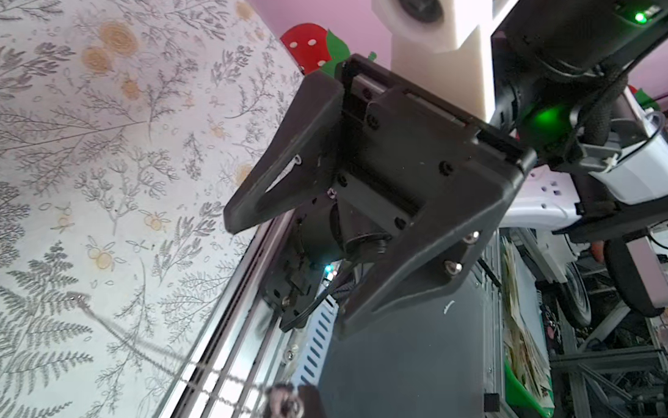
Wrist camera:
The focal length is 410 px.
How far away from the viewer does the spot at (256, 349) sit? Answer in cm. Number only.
42.9
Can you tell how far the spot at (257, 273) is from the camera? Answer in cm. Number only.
45.7
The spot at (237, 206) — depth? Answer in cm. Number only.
18.0
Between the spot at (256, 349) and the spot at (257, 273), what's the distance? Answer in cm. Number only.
7.3
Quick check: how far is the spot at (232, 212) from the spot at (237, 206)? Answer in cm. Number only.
0.3
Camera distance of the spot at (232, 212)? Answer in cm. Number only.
18.0
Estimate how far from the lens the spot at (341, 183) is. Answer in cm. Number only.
23.3
